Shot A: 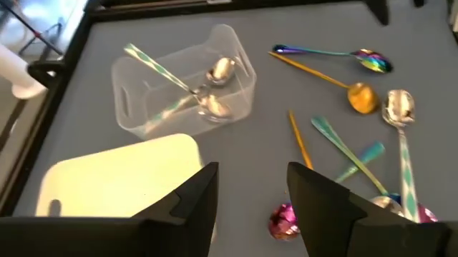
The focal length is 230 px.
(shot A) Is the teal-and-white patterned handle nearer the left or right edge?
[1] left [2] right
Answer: [1] left
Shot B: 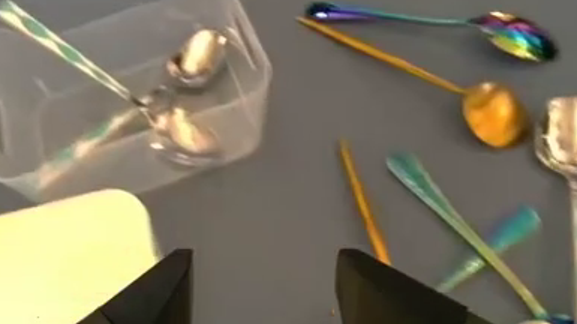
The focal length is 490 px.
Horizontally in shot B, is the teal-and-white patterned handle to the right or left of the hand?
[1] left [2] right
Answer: [1] left
